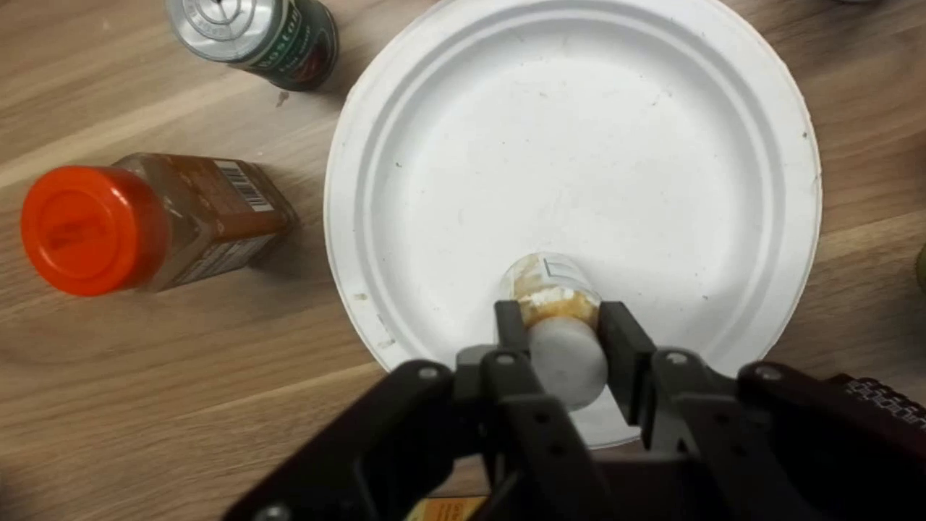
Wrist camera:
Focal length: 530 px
<question>What would the red-capped spice jar measure tip to tip?
A) 1.6in
B) 4.3in
C) 2.6in
D) 1.0in</question>
<answer>B)</answer>
<question>Compute the depth of the white bottle in camera coordinates.
A) 7.2in
B) 10.5in
C) 5.0in</question>
<answer>A)</answer>
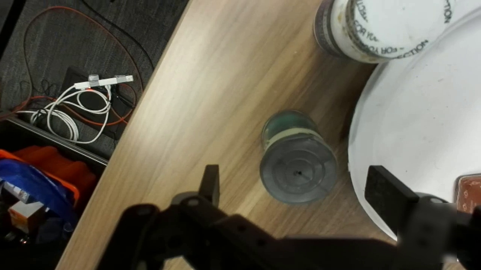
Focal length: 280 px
<question>Compute the depth of the can in camera coordinates.
A) 1.5in
B) 3.0in
C) 6.2in</question>
<answer>C)</answer>
